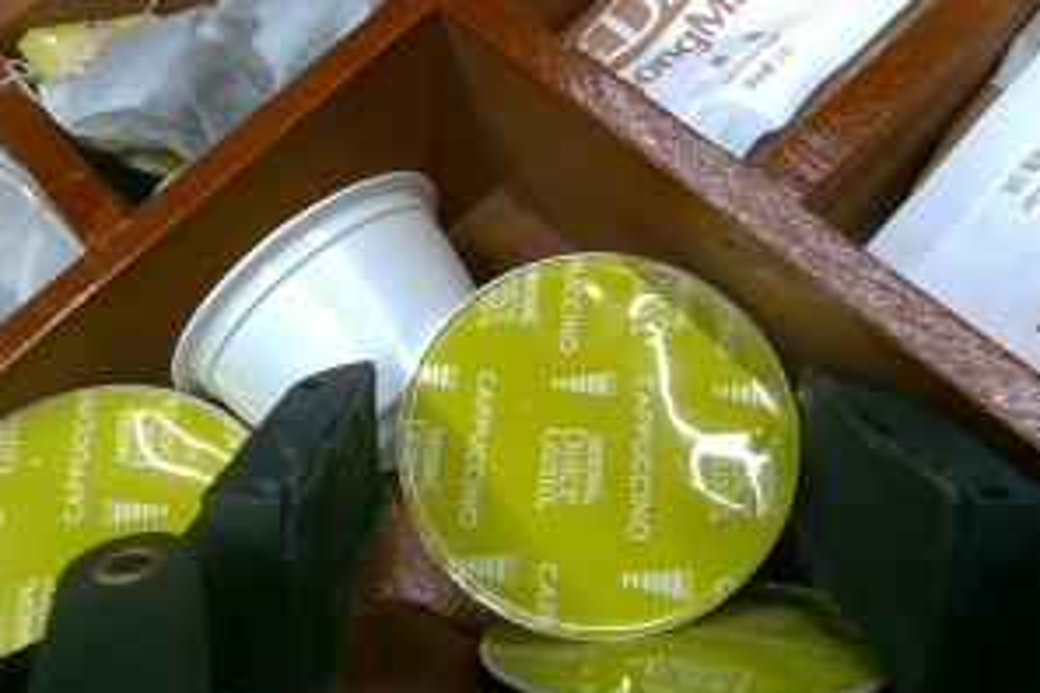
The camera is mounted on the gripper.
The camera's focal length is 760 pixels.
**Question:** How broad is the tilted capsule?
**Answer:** 1.8 in

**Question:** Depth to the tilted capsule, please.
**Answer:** 3.9 in

